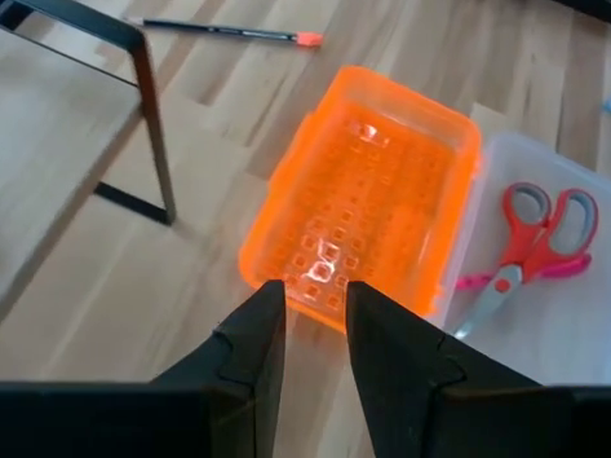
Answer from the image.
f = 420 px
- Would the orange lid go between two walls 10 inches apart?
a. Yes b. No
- a
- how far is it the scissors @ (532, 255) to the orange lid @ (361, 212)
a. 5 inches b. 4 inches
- a
